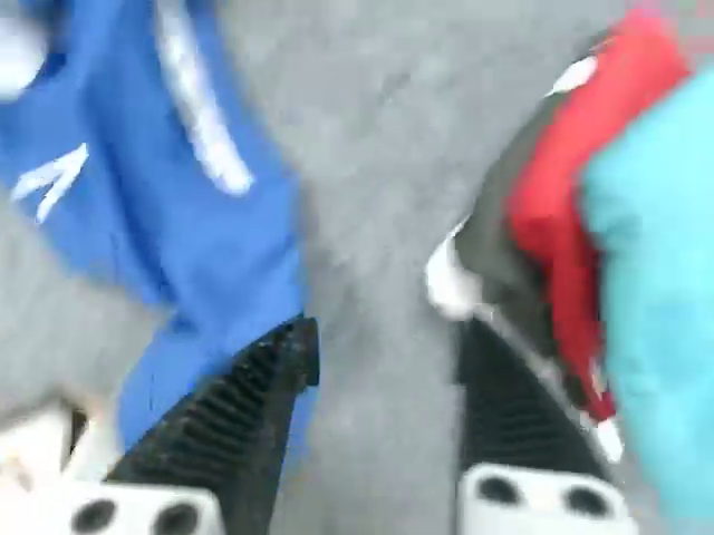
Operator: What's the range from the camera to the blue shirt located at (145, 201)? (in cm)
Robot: 23.3 cm
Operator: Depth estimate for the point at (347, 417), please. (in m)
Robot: 0.279 m
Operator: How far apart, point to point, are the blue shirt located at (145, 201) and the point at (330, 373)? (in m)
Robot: 0.127 m
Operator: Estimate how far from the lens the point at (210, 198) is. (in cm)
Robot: 23.8 cm
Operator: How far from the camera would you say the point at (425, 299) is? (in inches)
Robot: 10.7 in
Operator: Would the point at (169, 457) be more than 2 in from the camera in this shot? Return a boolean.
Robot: true
